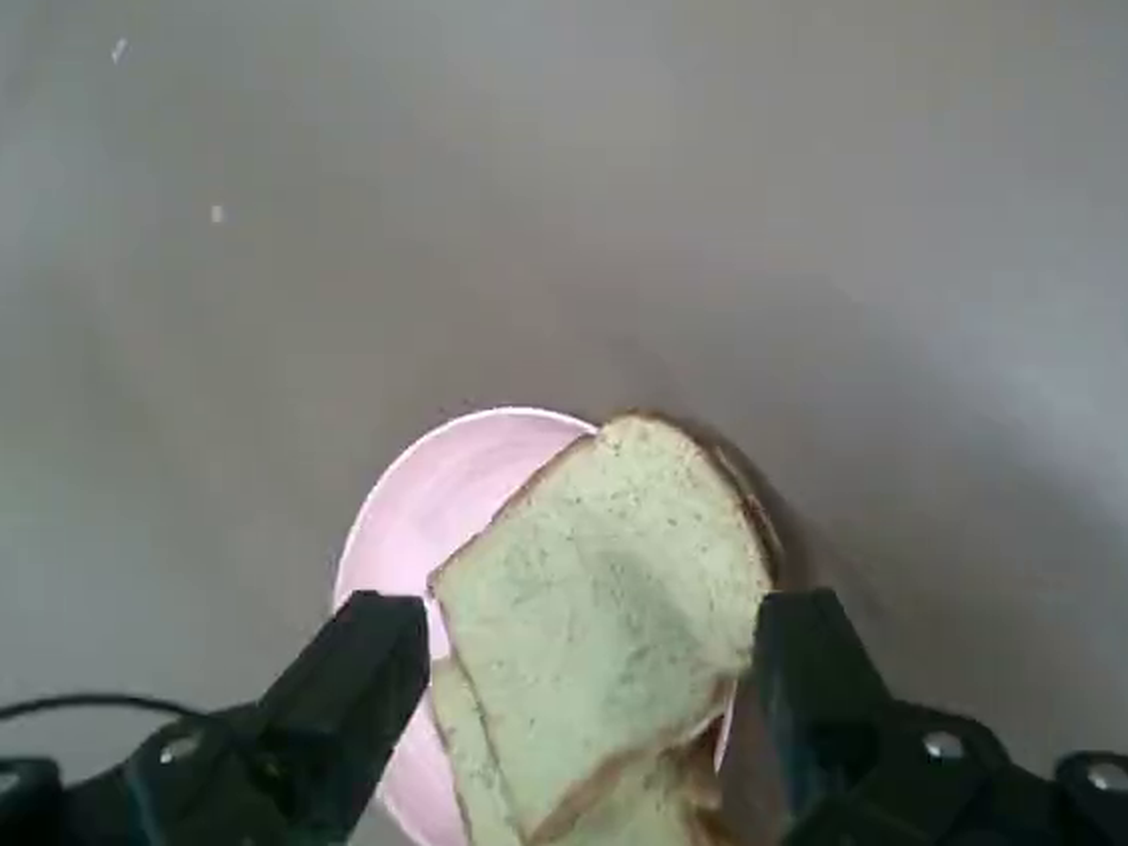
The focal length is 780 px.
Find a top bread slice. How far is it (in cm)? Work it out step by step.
Pixel: (607, 597)
Opposite edges: (511, 503), (686, 738)
Size in pixels = √((686 - 511)² + (738 - 503)²) = 293 px
Physical size ≈ 11.1 cm
Depth = focal length · physical size / size in pixels = 780 · 11.1 / 293 = 29.5 cm
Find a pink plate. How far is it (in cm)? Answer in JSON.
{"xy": [455, 477], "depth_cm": 36.0}
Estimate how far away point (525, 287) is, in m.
0.375
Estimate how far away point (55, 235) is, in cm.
55.3
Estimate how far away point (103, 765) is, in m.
0.471
